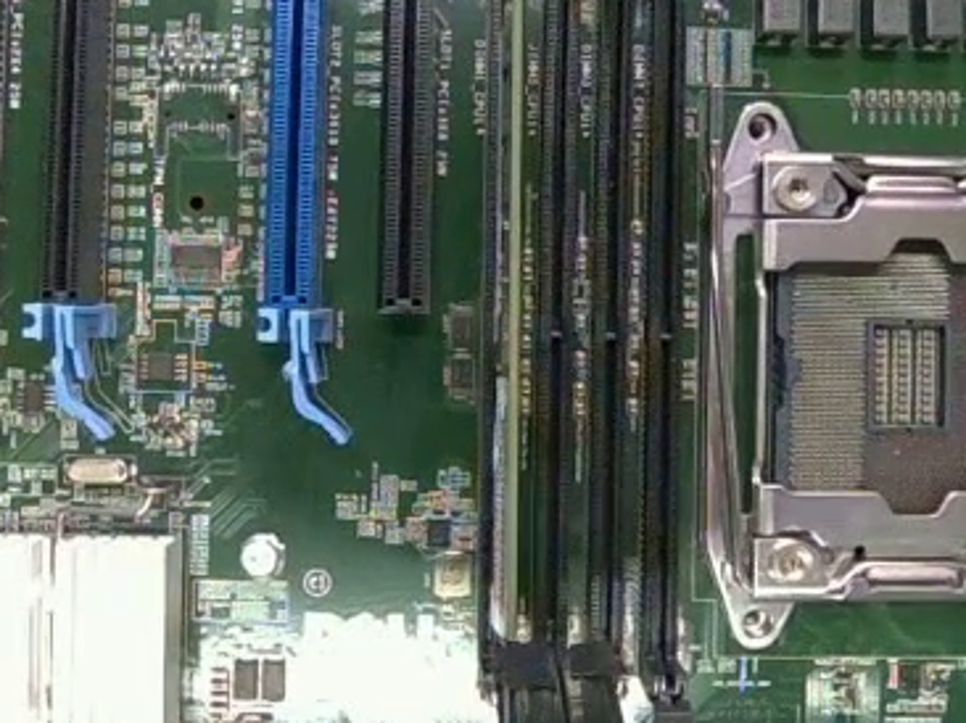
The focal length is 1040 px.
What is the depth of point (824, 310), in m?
0.197
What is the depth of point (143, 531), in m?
0.193
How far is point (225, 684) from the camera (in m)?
0.193
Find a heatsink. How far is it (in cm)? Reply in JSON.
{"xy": [46, 639], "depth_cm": 18.3}
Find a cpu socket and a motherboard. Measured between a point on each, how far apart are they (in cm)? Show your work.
Cpu socket: at (914, 436), depth ≈ 19.7 cm
Motherboard: at (381, 172), depth ≈ 19.7 cm
Difference in the image plane ≈ 11.3 cm
Depth difference = 19.7 - 19.7 = 0.0 cm
Total distance = √(difference in the image plane² + depth difference²) = √(11.3² + 0.0²) = 11.3 cm
